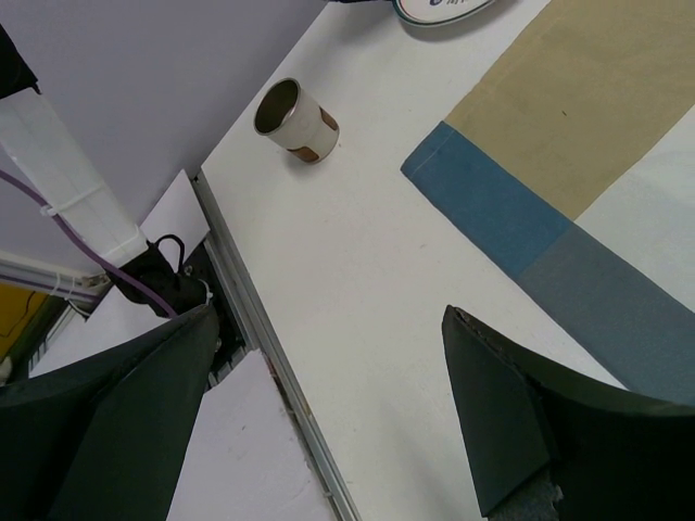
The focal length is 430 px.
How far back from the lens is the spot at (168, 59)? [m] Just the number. 0.662
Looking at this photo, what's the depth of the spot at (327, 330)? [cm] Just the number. 46.8
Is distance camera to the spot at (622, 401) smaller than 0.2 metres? Yes
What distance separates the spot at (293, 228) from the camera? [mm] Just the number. 553
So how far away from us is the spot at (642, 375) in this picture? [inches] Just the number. 11.3
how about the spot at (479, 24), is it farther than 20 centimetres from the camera Yes
